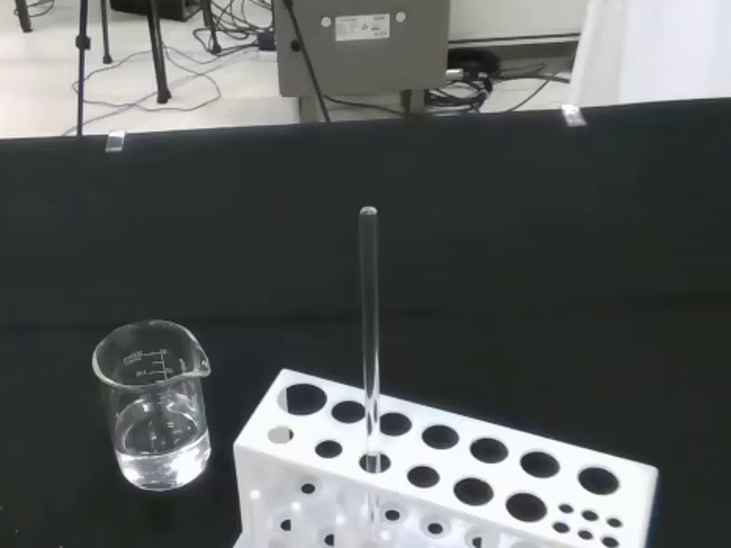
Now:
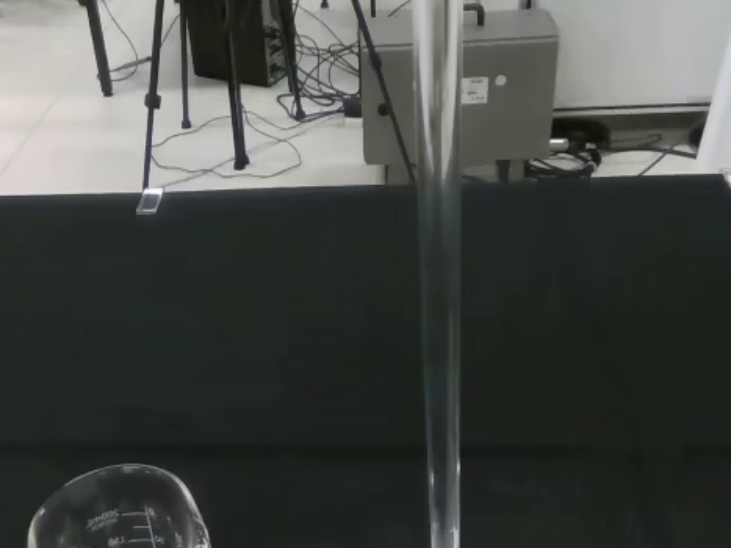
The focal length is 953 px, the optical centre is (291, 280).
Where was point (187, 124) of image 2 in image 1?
[108, 59]
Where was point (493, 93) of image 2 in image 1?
[395, 28]
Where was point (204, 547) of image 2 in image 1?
[205, 364]
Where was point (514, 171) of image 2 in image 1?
[415, 100]
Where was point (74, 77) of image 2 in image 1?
out of view
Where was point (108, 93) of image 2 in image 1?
[27, 29]
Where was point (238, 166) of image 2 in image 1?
[161, 100]
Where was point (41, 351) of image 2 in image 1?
[49, 260]
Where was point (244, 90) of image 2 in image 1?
[163, 25]
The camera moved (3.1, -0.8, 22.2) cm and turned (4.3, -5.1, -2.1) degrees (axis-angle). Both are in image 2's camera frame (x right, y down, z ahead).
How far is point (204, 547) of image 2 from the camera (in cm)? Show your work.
In image 1: (205, 364)
Lens distortion: small
With the camera's turn undone = (205, 364) rotated by (-4.3, 5.1, 2.1) degrees = (285, 435)
Shift in y = 435 − 547 = -112 px
Pixels from centre = 435 − 280 = 155 px
Depth = (focal length × move down − pixels from centre × move ahead) / shift = (953 × (-0.8) − 155 × 22.2) / (-112) = (-762.4 − 3441) / (-112) = -4203.4 / (-112) = 37.5 cm
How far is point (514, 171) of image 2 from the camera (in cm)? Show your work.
In image 1: (415, 100)
Lens distortion: small
With the camera's turn undone = (415, 100) rotated by (-4.3, 5.1, 2.1) degrees = (506, 177)
Shift in x = 506 − 514 = -8 px, too small to triangulate
Estimated depth ≈ 239.5 cm
